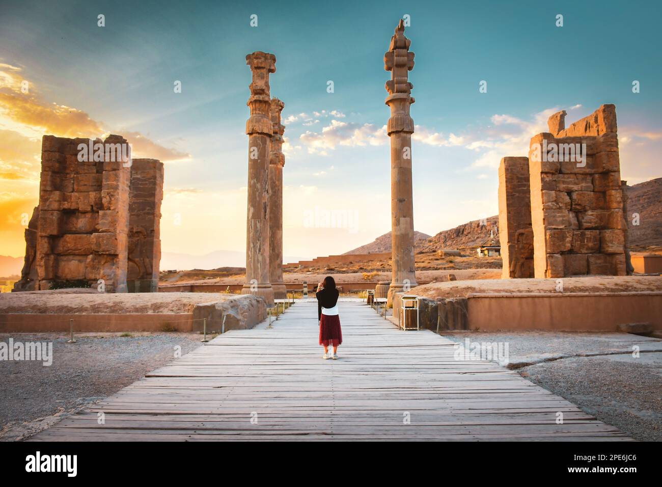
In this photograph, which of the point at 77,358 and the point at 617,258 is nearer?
the point at 77,358

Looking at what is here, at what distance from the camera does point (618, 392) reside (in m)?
5.26

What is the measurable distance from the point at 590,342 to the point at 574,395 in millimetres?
3911

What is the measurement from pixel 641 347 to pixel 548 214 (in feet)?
15.8

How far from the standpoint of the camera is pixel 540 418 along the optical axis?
364 centimetres

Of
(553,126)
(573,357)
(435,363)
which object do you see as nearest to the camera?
(435,363)

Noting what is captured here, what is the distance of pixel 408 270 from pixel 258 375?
8.71m

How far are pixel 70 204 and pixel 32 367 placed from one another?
7656mm

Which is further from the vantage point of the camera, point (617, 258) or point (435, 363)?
point (617, 258)

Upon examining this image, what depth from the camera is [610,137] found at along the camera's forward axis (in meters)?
12.0

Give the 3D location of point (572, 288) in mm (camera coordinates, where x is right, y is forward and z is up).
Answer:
(5751, 9711, -1061)

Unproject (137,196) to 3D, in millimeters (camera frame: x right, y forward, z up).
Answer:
(-7131, 15055, 1719)

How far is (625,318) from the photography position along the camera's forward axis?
9422mm

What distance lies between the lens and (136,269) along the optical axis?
1482cm

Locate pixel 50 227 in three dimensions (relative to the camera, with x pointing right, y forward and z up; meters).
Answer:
(-8.58, 12.46, 0.47)

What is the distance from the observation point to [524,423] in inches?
140

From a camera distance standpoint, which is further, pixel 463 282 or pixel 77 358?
pixel 463 282

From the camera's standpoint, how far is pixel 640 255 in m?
22.2

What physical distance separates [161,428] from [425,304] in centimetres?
701

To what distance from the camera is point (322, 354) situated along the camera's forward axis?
22.0ft

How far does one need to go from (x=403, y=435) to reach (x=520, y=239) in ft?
40.6

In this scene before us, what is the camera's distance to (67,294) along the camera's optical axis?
1080cm
